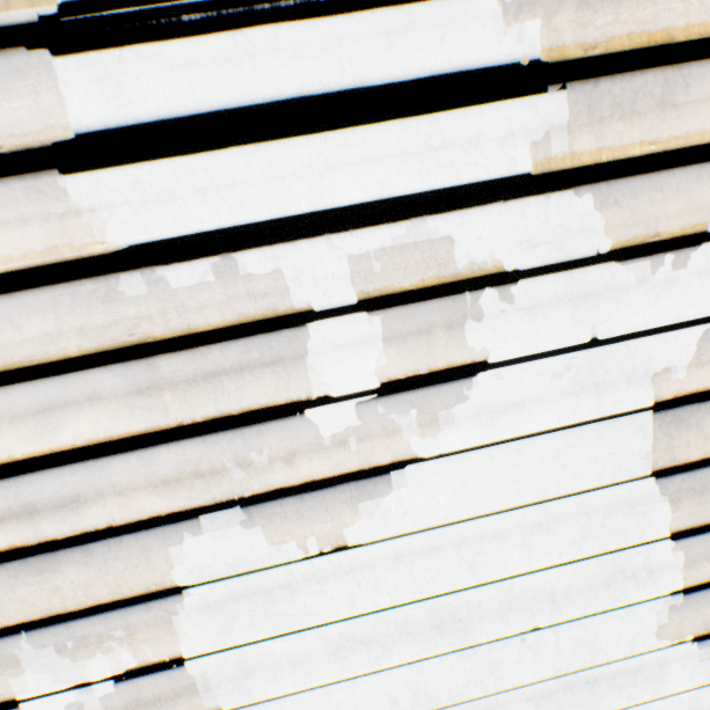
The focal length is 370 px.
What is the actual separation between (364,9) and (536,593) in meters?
1.69

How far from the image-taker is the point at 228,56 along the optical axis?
81cm

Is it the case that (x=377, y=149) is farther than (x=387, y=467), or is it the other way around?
(x=387, y=467)

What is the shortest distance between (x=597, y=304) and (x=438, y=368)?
1.56ft

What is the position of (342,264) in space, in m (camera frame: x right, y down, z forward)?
(-0.03, -0.23, 0.93)

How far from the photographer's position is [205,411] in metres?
0.97

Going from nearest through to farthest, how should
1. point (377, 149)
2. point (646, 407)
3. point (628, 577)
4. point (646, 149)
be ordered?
point (377, 149), point (646, 149), point (646, 407), point (628, 577)

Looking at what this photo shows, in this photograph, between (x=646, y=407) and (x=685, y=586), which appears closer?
(x=646, y=407)

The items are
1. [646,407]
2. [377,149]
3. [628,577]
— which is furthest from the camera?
[628,577]

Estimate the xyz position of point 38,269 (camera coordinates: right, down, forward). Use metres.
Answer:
(-0.73, -0.20, 0.86)

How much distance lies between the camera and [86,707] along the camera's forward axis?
3.67ft

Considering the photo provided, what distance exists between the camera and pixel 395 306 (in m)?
0.96

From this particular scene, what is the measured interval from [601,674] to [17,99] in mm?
2370

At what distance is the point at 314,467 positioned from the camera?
1035mm

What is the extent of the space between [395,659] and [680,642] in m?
1.03

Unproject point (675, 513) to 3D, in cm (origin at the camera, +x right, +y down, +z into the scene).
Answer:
(104, 51, 120)

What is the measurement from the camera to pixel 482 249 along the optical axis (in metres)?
0.96

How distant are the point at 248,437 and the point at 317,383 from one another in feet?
0.78

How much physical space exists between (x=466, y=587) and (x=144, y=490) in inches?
39.6

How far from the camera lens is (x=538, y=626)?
1241 millimetres

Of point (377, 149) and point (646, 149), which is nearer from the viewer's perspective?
point (377, 149)

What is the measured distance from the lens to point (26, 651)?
1060 millimetres

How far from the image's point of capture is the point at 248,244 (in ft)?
2.93
